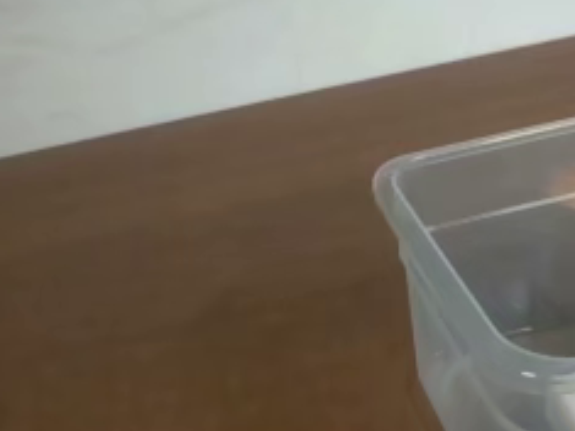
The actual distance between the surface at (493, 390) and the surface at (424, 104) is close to 15.1 inches.
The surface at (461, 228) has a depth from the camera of 12.9 inches.
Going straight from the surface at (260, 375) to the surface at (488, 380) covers 6.1 inches.
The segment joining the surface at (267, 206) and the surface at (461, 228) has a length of 7.2 inches.
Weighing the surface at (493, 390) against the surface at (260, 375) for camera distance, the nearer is the surface at (493, 390).
